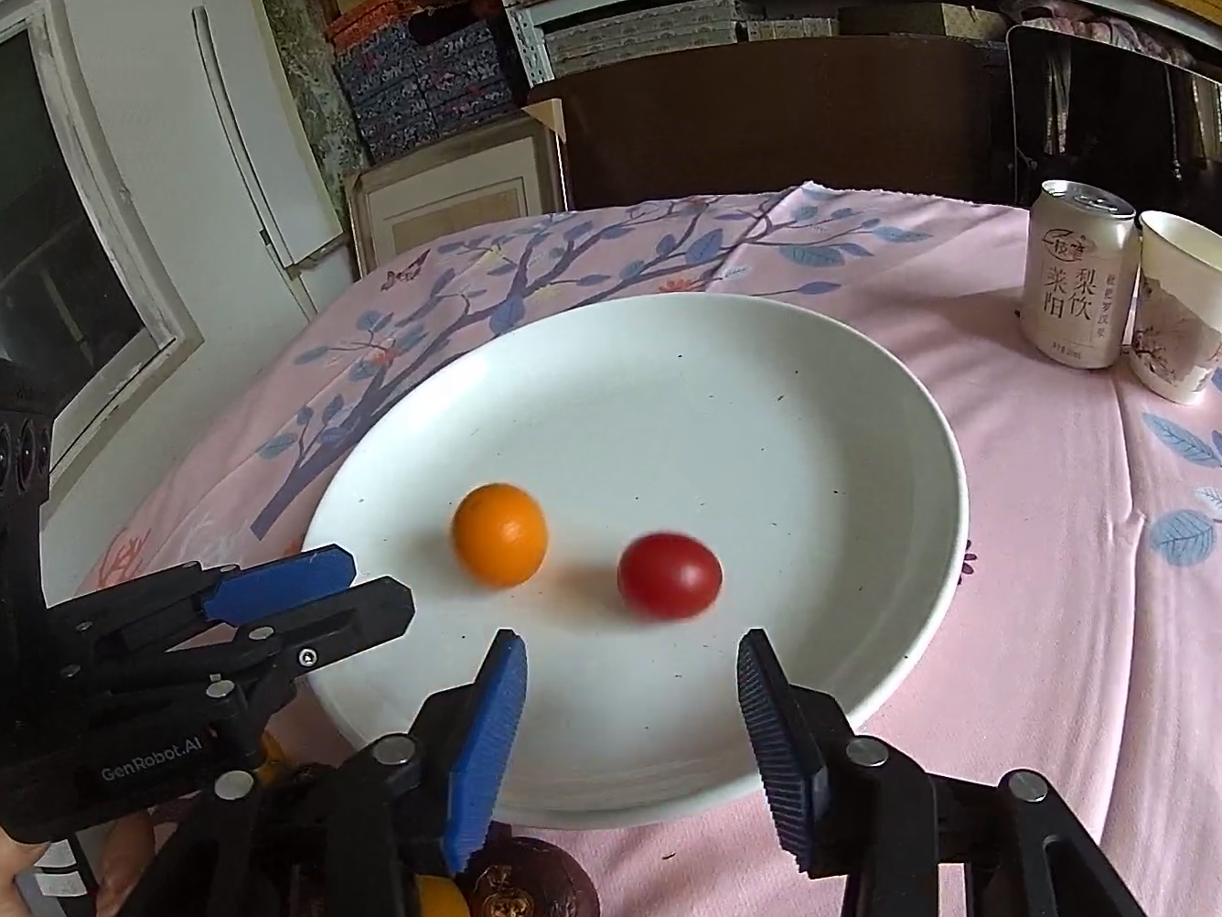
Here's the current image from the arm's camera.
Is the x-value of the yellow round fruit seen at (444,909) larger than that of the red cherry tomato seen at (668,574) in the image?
No
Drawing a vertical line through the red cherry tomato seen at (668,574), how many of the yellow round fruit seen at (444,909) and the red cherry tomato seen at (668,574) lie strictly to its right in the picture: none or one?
None
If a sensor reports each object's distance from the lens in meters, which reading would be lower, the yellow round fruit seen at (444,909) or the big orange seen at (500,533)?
The yellow round fruit
